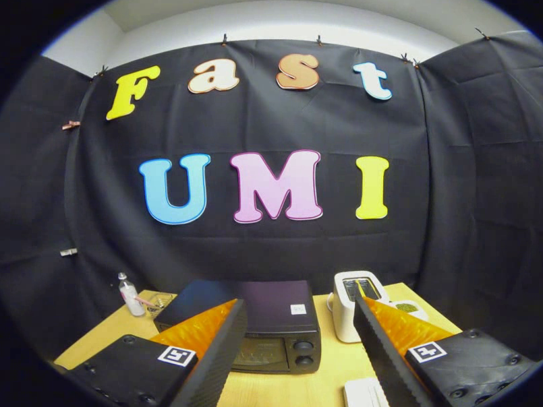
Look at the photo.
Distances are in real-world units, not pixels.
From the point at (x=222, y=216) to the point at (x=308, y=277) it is 46.7 cm.
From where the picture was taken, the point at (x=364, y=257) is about 90.8 cm away.
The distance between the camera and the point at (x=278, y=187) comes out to 88.4 cm.
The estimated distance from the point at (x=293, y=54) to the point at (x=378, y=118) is 55.9 cm.
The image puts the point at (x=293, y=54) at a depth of 85.0 cm.
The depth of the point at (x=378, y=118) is 89.1 cm.
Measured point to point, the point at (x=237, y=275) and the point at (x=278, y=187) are 45.7 cm apart.
